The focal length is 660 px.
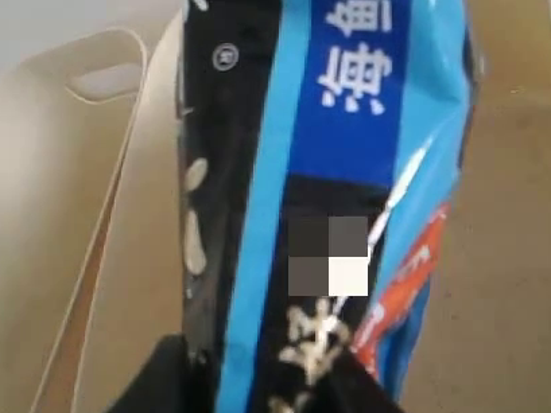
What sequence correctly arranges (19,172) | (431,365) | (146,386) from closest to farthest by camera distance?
(146,386)
(431,365)
(19,172)

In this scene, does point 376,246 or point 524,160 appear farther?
point 524,160

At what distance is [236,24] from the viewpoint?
105 mm

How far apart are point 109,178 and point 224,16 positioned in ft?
1.271

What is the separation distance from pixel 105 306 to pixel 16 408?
0.693 ft

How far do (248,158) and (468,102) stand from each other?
0.036 meters

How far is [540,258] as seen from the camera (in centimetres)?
30.7

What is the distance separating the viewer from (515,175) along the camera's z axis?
333mm

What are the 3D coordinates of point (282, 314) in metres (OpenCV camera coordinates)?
(0.001, 0.016, 0.097)

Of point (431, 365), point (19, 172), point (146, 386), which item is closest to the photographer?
point (146, 386)

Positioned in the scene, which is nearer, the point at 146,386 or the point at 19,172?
the point at 146,386

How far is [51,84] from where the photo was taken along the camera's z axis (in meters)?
0.421

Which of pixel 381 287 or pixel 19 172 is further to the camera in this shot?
pixel 19 172

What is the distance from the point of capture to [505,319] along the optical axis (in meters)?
0.305

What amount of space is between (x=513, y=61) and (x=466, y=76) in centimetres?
24.0

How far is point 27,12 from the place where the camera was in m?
0.384

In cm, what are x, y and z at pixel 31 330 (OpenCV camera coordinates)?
(-16.2, 8.3, 43.9)

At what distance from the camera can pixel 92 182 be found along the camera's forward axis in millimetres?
472

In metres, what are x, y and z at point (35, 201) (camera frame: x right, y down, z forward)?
(-0.163, -0.004, 0.447)

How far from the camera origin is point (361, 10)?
0.335 feet

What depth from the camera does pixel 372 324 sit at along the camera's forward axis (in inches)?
4.13

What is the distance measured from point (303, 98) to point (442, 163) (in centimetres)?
2.4

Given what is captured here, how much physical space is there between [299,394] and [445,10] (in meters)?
0.062
